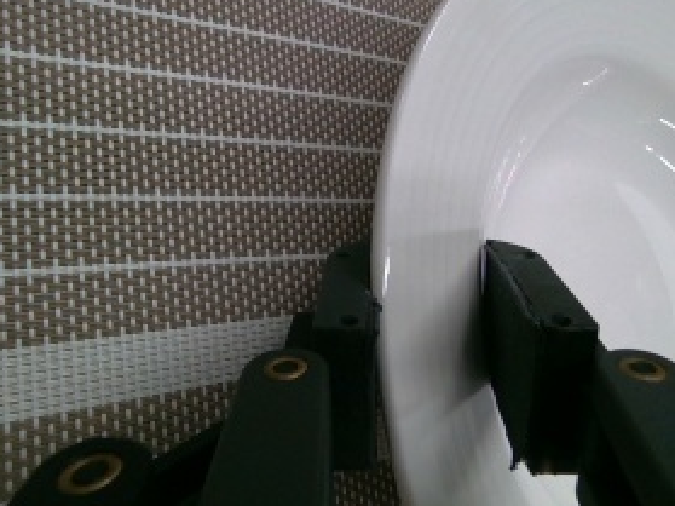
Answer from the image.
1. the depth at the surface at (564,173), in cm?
The camera is 14.8 centimeters from the surface at (564,173).
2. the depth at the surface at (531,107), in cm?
The surface at (531,107) sits about 11.9 centimeters away.
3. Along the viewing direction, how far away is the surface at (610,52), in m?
That's 0.133 meters.
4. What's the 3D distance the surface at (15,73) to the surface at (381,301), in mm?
They're about 76 millimeters apart.
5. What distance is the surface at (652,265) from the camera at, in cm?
Around 16.8 centimeters.
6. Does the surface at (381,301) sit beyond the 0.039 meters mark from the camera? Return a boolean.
True
